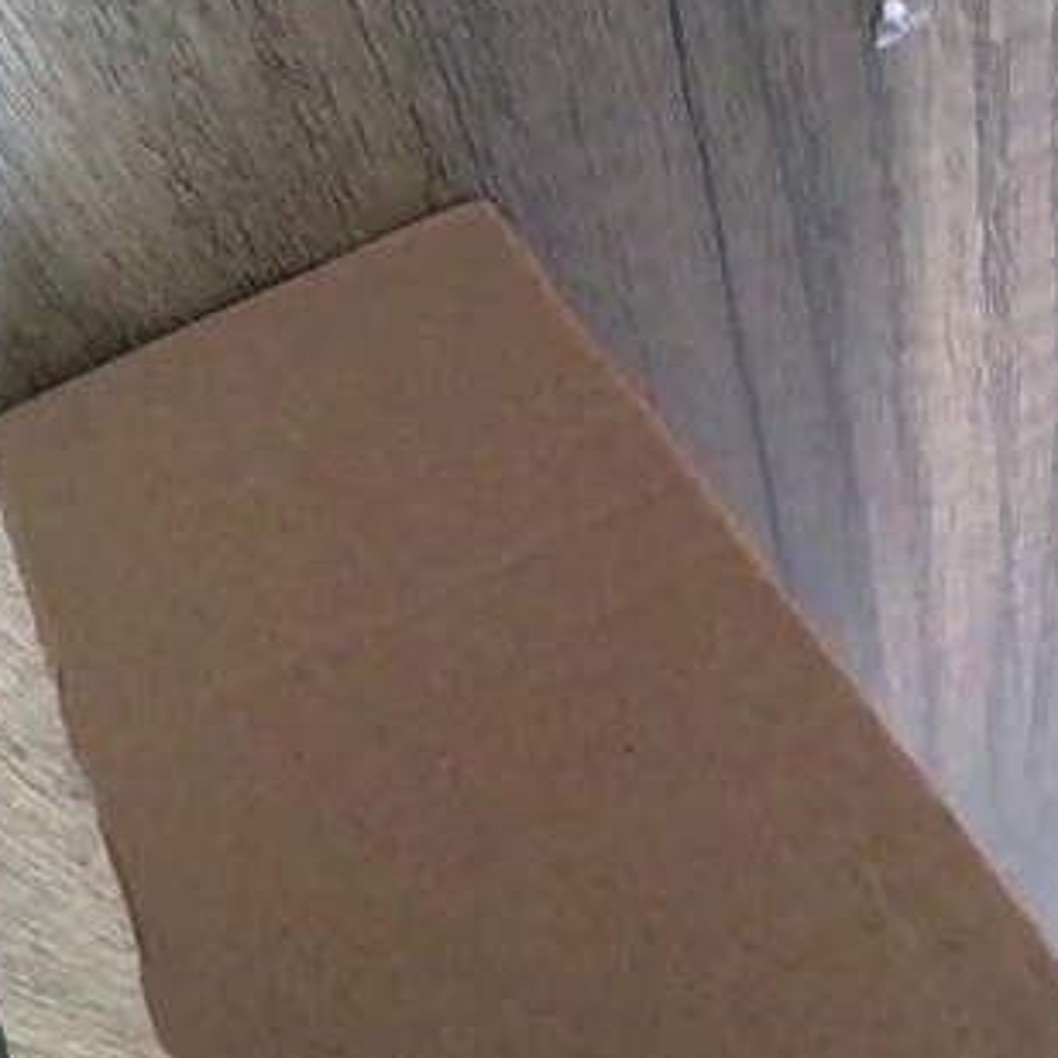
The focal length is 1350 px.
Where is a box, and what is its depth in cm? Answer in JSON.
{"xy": [606, 1011], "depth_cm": 7.6}
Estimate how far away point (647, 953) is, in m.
0.078
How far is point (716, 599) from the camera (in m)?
0.093
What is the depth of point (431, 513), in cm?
10.1
